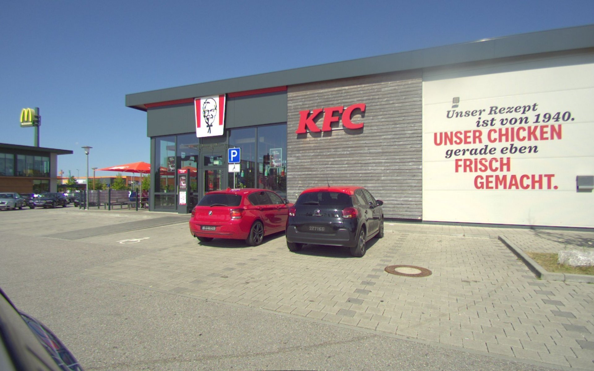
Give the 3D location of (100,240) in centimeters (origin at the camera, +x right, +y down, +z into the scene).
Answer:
(-549, 157, 884)

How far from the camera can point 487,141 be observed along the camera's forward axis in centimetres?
1020

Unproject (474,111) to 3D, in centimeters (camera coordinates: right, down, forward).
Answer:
(610, -237, 1036)

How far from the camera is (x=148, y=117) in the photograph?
17209 mm

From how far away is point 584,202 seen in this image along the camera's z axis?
9.13m

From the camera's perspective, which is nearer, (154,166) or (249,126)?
(249,126)

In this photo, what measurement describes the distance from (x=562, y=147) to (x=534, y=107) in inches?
55.6

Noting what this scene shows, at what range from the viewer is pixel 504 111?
9928 millimetres

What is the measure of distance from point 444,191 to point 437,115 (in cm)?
262

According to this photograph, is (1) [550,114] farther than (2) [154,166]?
No

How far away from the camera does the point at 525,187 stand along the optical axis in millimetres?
9747

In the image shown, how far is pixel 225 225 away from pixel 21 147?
2513 inches

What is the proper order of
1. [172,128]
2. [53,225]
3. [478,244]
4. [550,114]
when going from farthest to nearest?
[172,128]
[53,225]
[550,114]
[478,244]

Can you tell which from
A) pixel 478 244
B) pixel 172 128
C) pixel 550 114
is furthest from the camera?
pixel 172 128

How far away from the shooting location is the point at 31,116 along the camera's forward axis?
69767 mm

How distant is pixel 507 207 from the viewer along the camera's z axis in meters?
9.93

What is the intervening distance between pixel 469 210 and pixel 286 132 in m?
7.62

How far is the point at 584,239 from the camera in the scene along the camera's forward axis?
757cm

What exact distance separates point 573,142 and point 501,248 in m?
4.86

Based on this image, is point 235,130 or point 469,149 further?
point 235,130

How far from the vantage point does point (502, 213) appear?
10.0 metres

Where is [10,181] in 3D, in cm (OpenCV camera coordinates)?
(-4798, -53, 5259)

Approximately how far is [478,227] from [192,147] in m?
12.6
